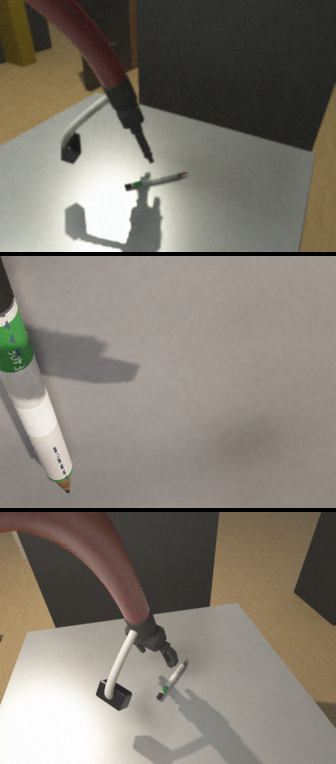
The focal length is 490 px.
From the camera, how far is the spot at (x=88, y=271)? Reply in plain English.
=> The scene depth at the spot at (x=88, y=271) is 0.114 m.
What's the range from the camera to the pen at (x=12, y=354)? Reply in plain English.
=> From where the picture was taken, the pen at (x=12, y=354) is about 0.119 m away.
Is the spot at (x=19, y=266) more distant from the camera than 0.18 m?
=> no
